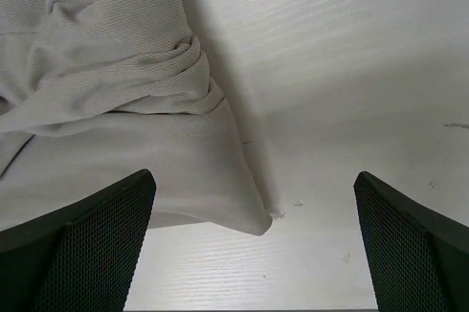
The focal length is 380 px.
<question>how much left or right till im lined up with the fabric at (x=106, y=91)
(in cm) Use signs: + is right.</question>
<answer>-7.5</answer>
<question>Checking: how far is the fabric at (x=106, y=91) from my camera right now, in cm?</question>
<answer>18.7</answer>
